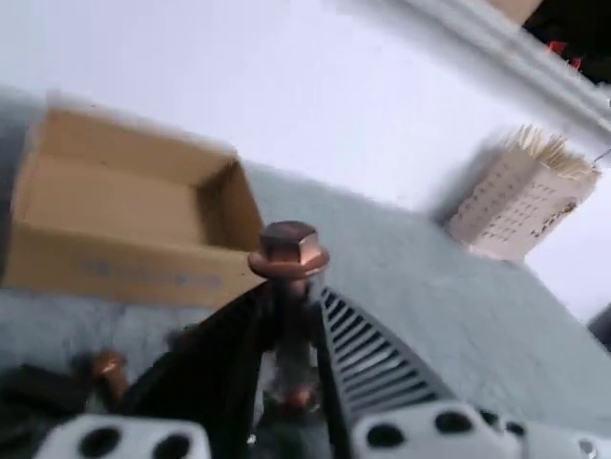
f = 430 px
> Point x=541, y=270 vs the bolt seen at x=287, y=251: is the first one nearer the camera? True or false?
false
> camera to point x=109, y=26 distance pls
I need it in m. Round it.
approximately 0.37 m
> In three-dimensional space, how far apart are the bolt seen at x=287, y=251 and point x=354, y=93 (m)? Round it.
approximately 0.42 m
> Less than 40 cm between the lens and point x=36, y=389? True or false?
true
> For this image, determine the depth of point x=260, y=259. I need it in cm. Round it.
approximately 11 cm
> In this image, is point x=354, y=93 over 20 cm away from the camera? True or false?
true
